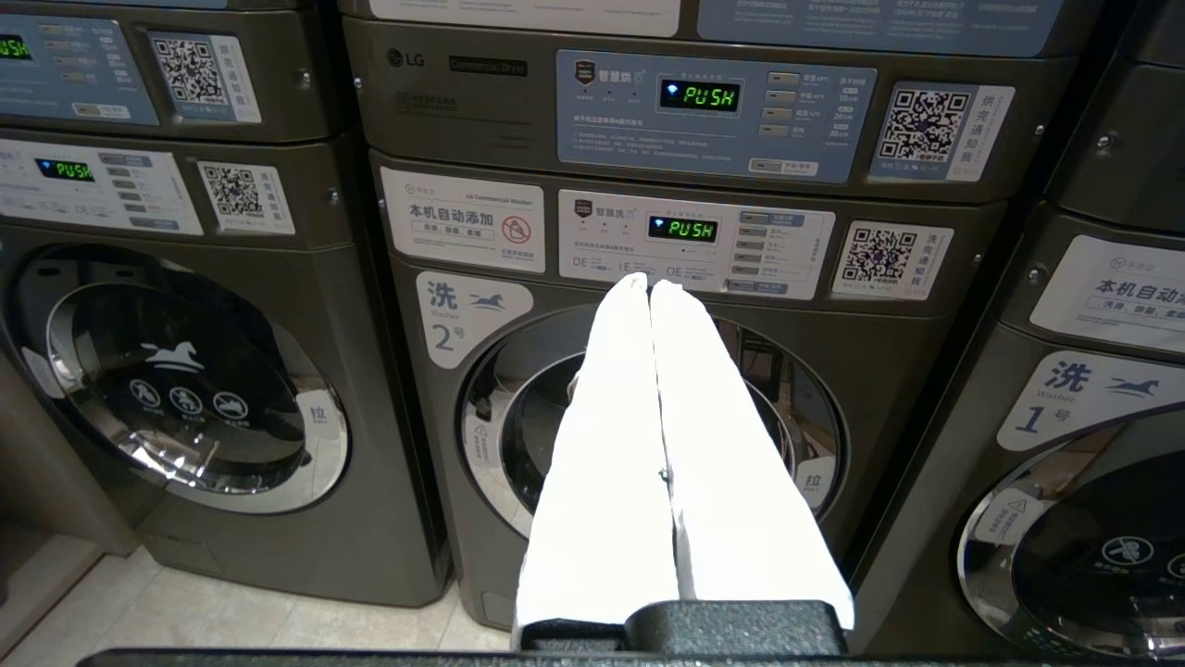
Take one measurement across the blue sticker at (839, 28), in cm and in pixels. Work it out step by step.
Real size ≈ 28.3 cm
Opposite edges: (698, 28), (1052, 28)
Size in the image = 1052 − 698 = 354 px
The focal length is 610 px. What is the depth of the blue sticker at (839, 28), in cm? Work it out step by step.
Depth = focal length × real size ÷ size in the image = 610 × 28.3 ÷ 354 = 48.8 cm
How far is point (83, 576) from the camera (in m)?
1.295
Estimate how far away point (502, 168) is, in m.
0.625
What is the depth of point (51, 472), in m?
1.177
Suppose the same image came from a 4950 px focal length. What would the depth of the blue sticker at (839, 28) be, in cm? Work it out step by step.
Depth = focal length × real size ÷ size in the image = 4950 × 28.3 ÷ 354 = 395.7 cm
